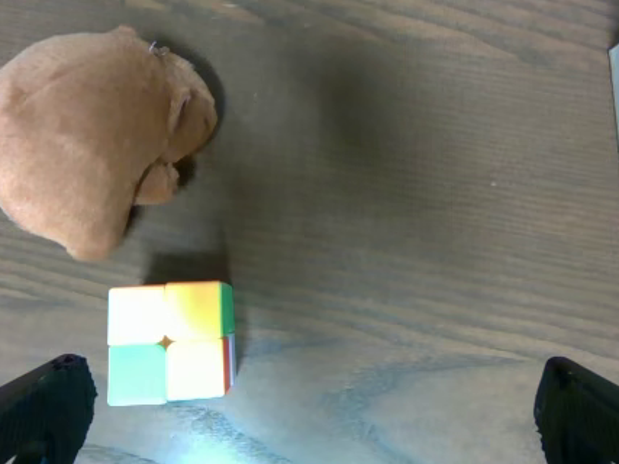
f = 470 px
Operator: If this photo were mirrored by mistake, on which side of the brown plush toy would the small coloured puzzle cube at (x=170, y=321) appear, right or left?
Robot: left
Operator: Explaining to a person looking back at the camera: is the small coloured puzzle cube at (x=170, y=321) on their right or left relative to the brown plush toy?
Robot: left
